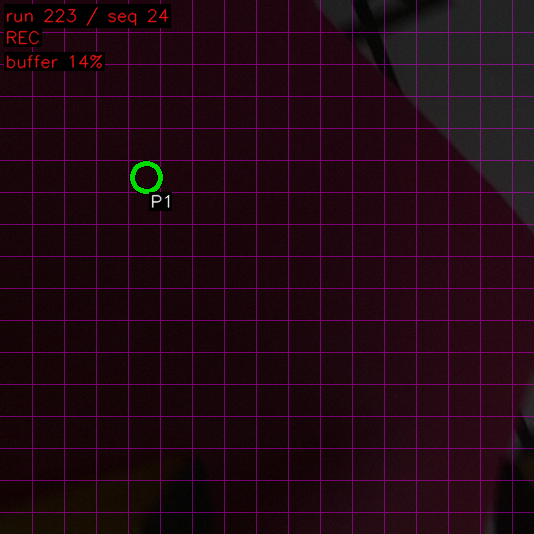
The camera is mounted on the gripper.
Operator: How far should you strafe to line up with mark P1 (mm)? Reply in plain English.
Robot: With respect to the gripper tips, the lateral displacement of mark P1 is 30mm left.
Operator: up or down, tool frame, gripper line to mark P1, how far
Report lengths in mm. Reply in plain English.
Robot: In the gripper's frame, mark P1 sits relative to its pointing line, up or down, at 39mm up.
